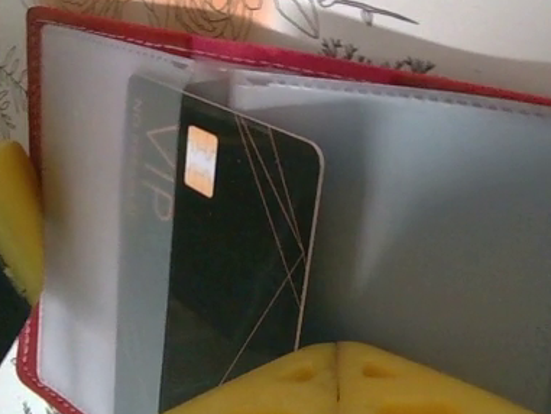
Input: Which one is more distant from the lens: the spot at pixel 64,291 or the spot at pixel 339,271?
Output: the spot at pixel 64,291
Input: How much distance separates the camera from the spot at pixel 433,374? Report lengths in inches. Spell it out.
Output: three inches
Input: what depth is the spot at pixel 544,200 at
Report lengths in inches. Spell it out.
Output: three inches
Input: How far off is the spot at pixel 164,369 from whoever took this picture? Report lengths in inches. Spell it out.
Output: five inches
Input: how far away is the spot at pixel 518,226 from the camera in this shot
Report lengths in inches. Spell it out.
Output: three inches
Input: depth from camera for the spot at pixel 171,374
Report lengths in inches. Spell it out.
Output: five inches
